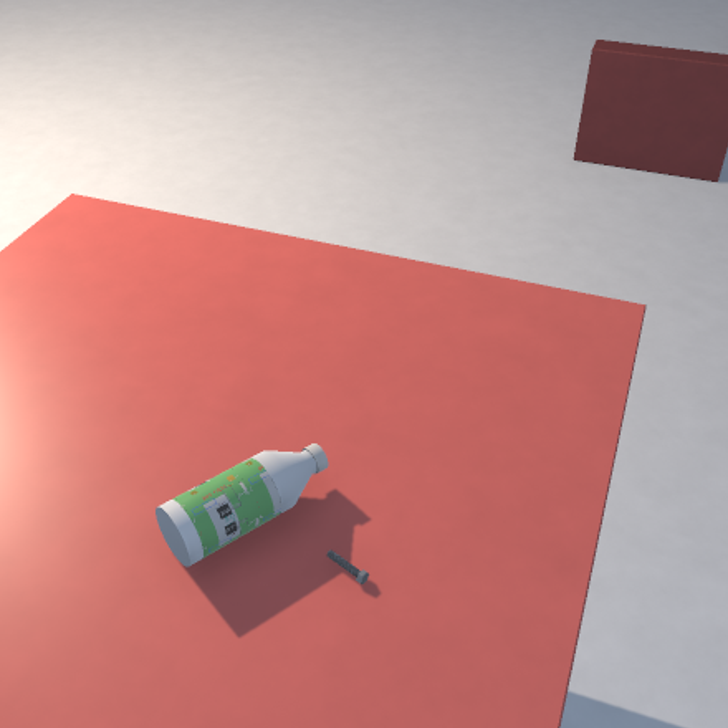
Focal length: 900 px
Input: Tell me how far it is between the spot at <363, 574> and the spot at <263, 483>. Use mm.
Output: 131 millimetres
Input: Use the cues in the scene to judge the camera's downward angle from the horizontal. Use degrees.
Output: 39 degrees
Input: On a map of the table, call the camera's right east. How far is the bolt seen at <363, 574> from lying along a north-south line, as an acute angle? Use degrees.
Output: 49 degrees
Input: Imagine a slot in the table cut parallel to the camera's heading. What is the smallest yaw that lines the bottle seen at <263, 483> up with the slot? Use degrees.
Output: 51 degrees
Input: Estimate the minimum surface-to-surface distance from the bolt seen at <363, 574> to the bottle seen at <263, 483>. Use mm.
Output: 62 millimetres
